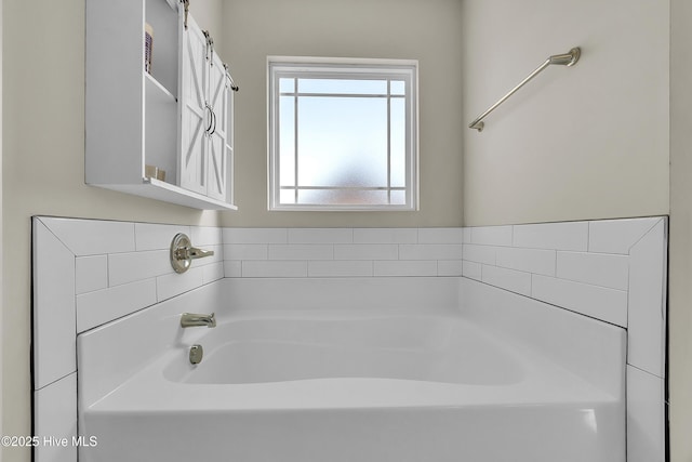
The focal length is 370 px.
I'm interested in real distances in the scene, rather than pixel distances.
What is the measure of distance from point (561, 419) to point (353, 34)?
2.03 meters

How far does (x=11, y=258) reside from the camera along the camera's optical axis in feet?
2.41

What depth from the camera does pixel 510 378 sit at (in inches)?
48.6

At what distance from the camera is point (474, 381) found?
1479mm

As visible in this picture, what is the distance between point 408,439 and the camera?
0.89 meters

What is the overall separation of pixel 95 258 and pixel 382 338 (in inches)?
53.2

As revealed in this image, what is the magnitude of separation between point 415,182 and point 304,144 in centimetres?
70

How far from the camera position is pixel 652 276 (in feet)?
2.85

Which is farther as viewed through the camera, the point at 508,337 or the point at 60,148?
the point at 508,337

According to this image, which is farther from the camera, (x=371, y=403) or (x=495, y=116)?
(x=495, y=116)

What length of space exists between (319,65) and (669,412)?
6.88 feet

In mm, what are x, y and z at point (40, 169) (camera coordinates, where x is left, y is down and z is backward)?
(673, -136, -815)

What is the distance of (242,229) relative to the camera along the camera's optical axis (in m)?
2.07

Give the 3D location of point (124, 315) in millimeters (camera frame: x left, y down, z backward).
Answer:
(665, 254, -1111)

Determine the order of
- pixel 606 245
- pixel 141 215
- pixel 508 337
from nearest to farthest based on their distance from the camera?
pixel 606 245, pixel 141 215, pixel 508 337

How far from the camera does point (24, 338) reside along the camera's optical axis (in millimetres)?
772

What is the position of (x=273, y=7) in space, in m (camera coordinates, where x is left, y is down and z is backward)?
(0.41, -1.25, -2.06)

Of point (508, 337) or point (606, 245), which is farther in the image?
point (508, 337)

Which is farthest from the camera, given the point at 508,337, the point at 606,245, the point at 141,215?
the point at 508,337

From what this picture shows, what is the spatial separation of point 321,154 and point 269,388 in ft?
4.96

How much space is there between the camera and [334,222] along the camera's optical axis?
6.88 feet

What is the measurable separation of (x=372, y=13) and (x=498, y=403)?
2046mm

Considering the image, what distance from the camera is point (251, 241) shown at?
208 centimetres
